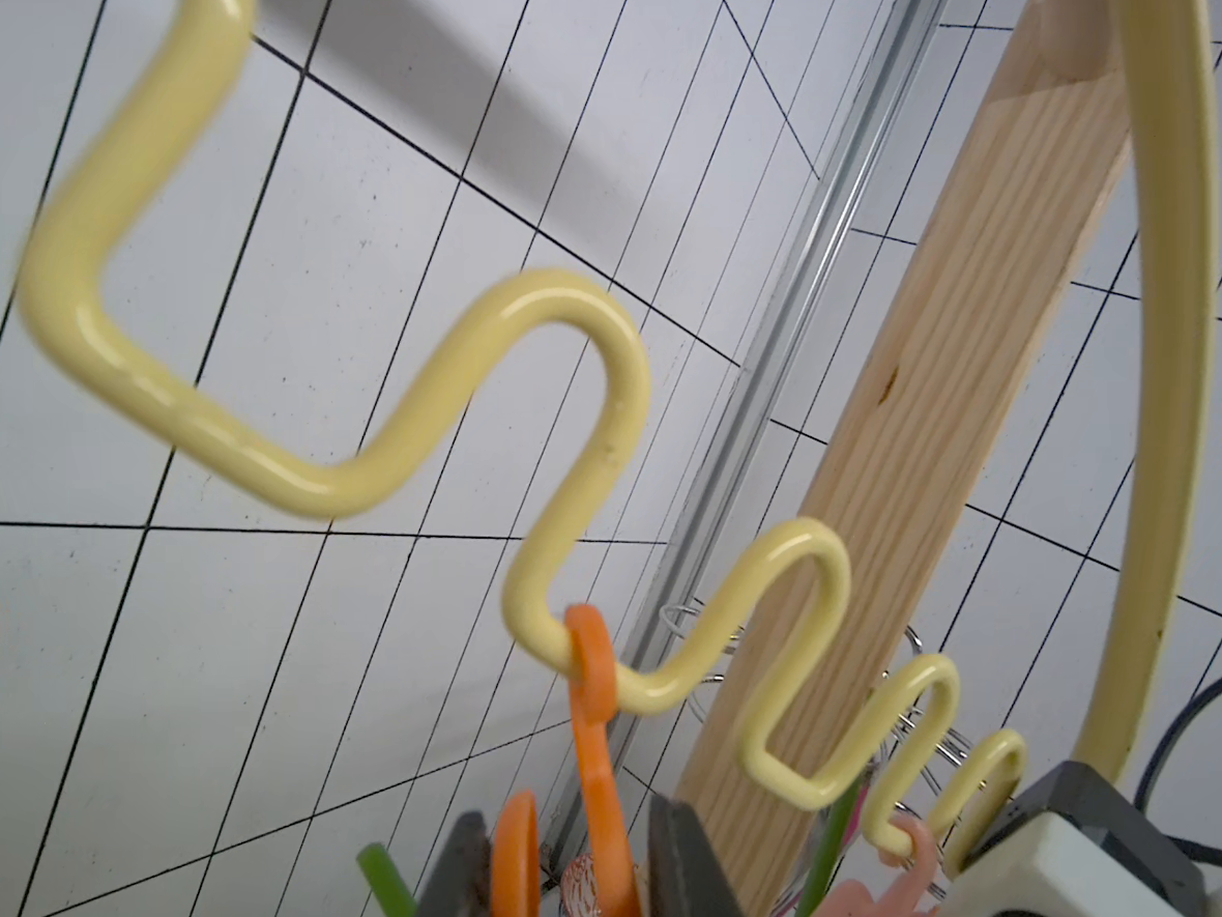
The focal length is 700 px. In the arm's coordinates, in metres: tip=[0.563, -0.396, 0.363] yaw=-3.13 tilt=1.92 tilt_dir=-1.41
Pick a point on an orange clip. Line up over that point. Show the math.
Orange clip: at (513, 881)
Going straight down, the gripper lands at: (563, 836)
Error right in the image ≈ -0.007 m
Error up in the image ≈ -0.014 m
Image right, in the arm's axes = (cos(yaw), sin(yaw)) = (cos(-3.13), sin(-3.13)) = (-1.000, -0.012)
Image up, in the arm's axes = (-sin(yaw), cos(yaw)) = (0.012, -1.000)
Move = error right * image right + error up * image up = -0.007 * (-1.000, -0.012) + (-0.014) * (0.012, -1.000) = (0.007, 0.014) m
Goal = tip + move = (0.563, -0.396) + (0.007, 0.014) = (0.570, -0.382) m
Distance to move = sqrt(0.007^2 + 0.014^2) = 0.016 m
Already lined up (within 0.02 m)? 0.016 < 0.02, so yes
